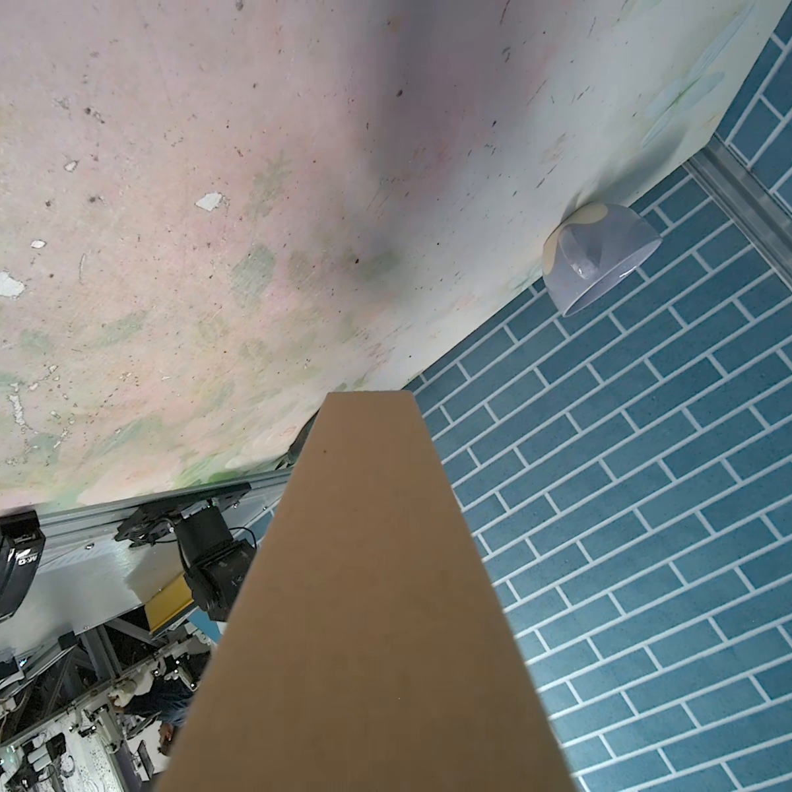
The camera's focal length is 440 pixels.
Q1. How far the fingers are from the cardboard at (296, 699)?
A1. It's 4.6 centimetres.

